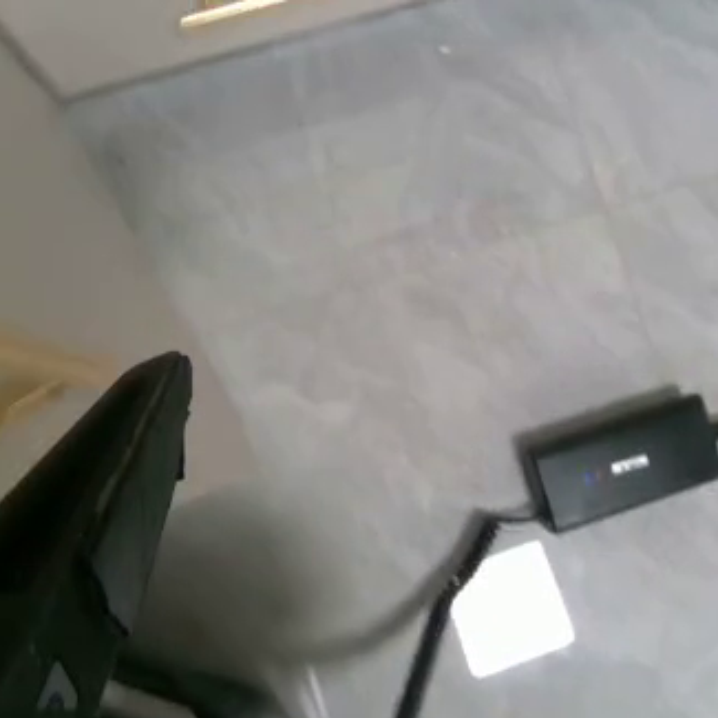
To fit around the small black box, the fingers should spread 11 centimetres.
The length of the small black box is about 21 centimetres.
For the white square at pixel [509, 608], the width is 12 centimetres.
